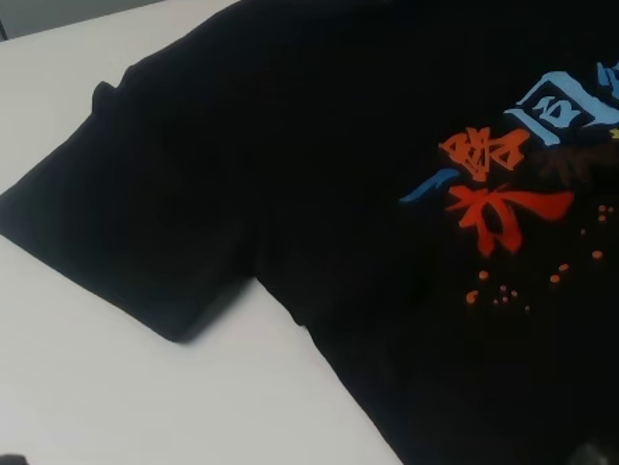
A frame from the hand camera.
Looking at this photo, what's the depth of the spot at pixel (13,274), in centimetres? The spot at pixel (13,274) sits about 51.2 centimetres away.
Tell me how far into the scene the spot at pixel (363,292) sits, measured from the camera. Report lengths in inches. 19.0 inches, roughly.
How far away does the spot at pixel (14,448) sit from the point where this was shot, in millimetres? It's about 433 millimetres away.
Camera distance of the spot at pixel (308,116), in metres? The camera is 0.587 metres from the spot at pixel (308,116).
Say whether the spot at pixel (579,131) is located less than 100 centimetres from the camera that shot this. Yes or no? yes
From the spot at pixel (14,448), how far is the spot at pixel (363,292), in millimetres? Roughly 207 millimetres.
